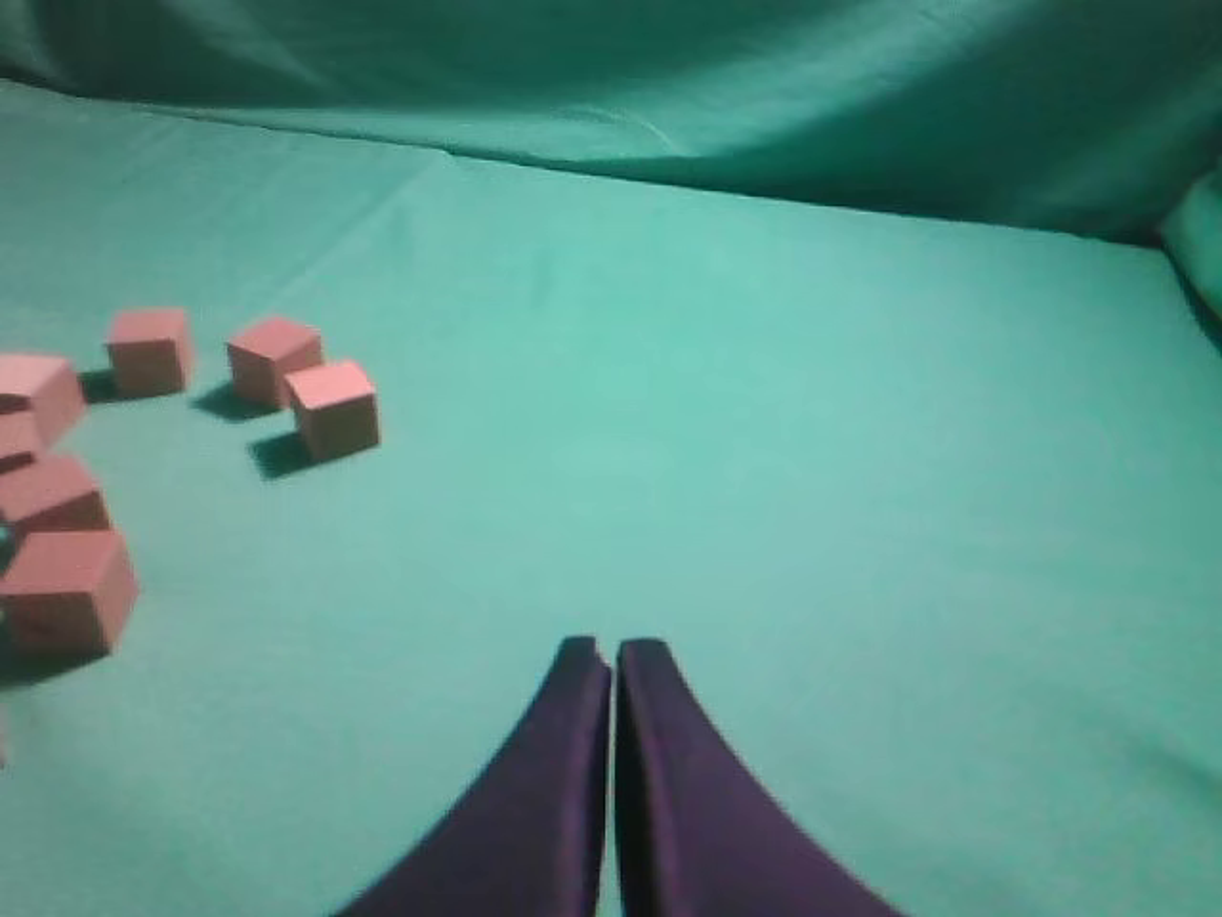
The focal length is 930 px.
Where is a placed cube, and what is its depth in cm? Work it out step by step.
Location: (333, 396)
Opposite edges: (325, 366), (347, 453)
Apparent size = √((347 - 325)² + (453 - 366)²) = 90 px
True size ≈ 4.0 cm
Distance = focal length · true size / apparent size = 930 · 4.0 / 90 = 41.3 cm
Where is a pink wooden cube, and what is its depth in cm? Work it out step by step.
Location: (273, 348)
Opposite edges: (240, 395), (298, 324)
Apparent size = √((298 - 240)² + (395 - 324)²) = 92 px
True size ≈ 4.2 cm
Distance = focal length · true size / apparent size = 930 · 4.2 / 92 = 42.5 cm
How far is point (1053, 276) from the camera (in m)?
0.593
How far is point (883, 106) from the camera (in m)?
0.645
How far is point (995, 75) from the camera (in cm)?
61.9
